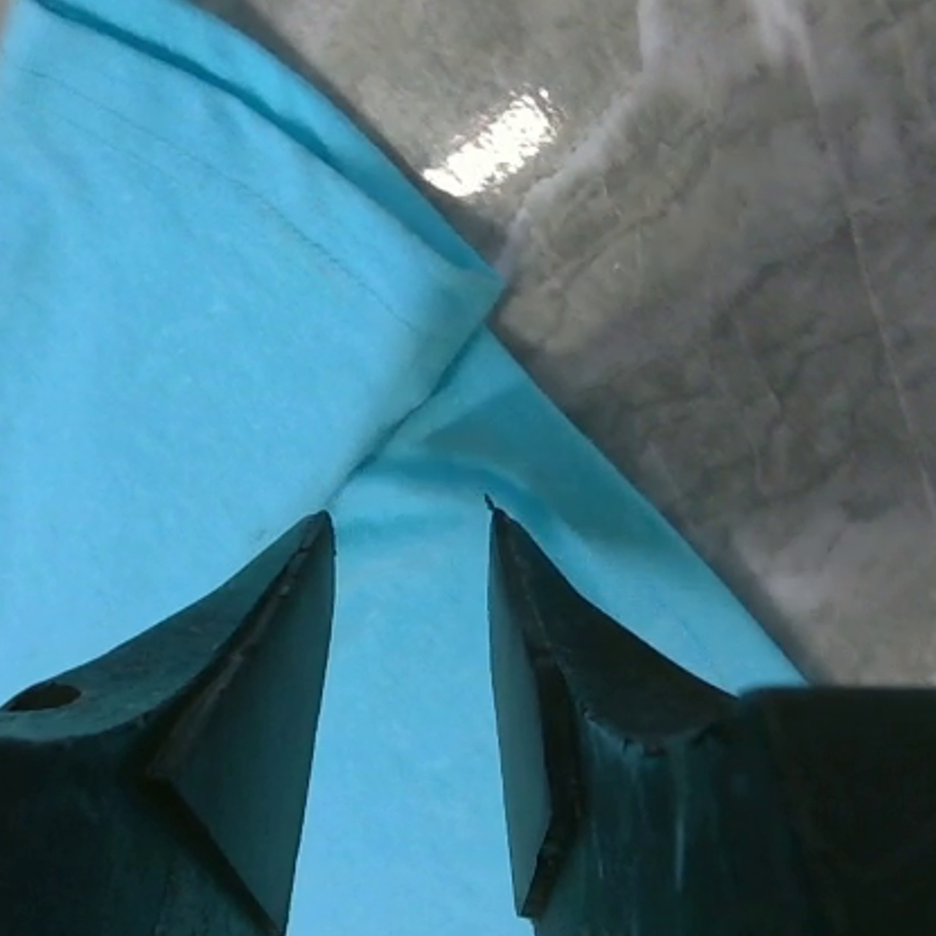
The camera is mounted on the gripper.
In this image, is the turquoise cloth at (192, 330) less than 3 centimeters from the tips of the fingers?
No.
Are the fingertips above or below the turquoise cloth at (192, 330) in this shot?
Below.
